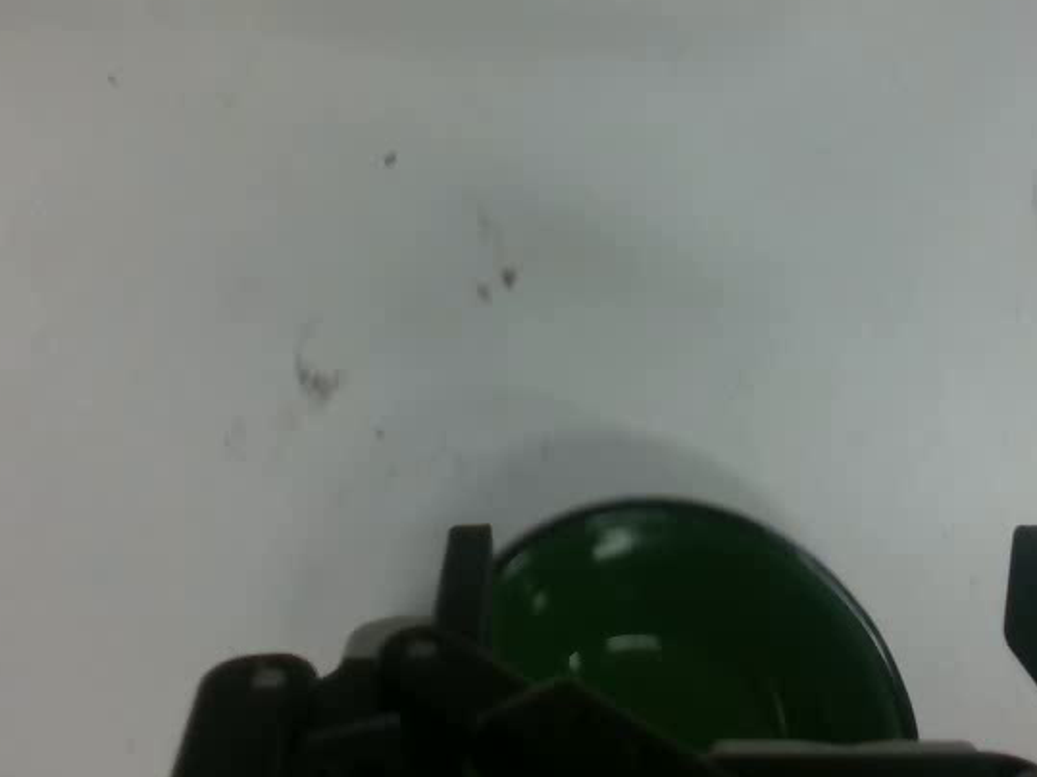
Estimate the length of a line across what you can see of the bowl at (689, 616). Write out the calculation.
Physical size ≈ 13.5 cm
Edges: (513, 546), (911, 710)
Size in pixels = √((911 − 513)² + (710 − 546)²) = 430 px
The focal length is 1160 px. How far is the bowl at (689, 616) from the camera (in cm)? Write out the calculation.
Distance from the camera = focal length × physical size ÷ size in pixels = 1160 × 13.5 ÷ 430 = 36.4 cm
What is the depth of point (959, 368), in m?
0.429
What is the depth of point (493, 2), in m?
0.478
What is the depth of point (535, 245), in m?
0.444
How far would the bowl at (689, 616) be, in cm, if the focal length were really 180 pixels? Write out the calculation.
Distance from the camera = focal length × physical size ÷ size in pixels = 180 × 13.5 ÷ 430 = 5.7 cm
